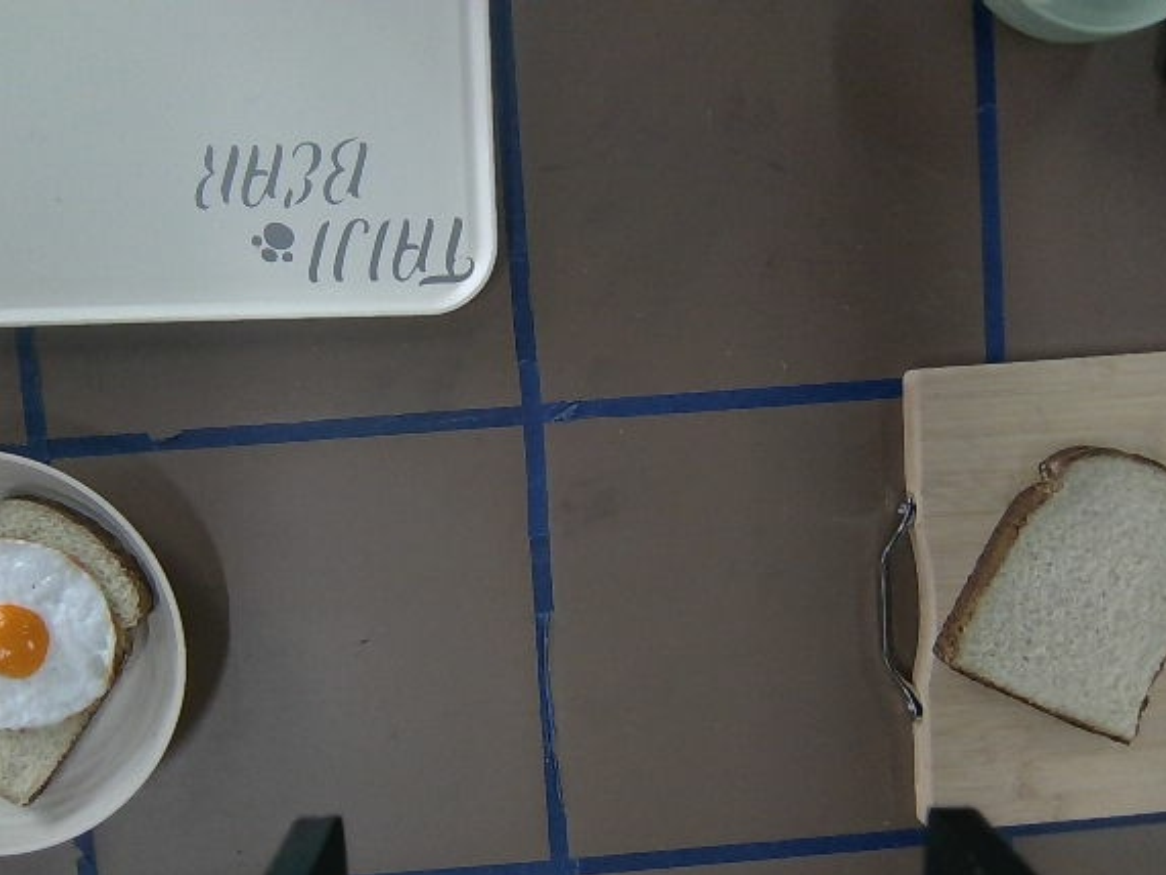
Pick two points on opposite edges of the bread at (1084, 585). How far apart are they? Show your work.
Physical size ≈ 13.2 cm
Opposite edges: (1029, 702), (1145, 458)
Size in pixels = sqrt((1145 - 1029)^2 + (702 - 458)^2) = 270 px
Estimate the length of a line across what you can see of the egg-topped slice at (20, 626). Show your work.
Physical size ≈ 8.8 cm
Opposite edges: (20, 542), (20, 726)
Size in pixels = 726 - 542 = 184 px
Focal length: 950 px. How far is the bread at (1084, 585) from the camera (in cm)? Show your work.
Distance from the camera = focal length * physical size / size in pixels = 950 * 13.2 / 270 = 46.4 cm
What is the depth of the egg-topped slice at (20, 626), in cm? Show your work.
Distance from the camera = focal length * physical size / size in pixels = 950 * 8.8 / 184 = 45.4 cm
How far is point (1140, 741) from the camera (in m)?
0.49
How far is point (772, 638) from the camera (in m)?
0.49
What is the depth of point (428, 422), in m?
0.47
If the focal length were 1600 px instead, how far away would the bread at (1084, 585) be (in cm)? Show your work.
Distance from the camera = focal length * physical size / size in pixels = 1600 * 13.2 / 270 = 78.2 cm
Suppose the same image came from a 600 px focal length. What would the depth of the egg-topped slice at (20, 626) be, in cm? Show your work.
Distance from the camera = focal length * physical size / size in pixels = 600 * 8.8 / 184 = 28.7 cm
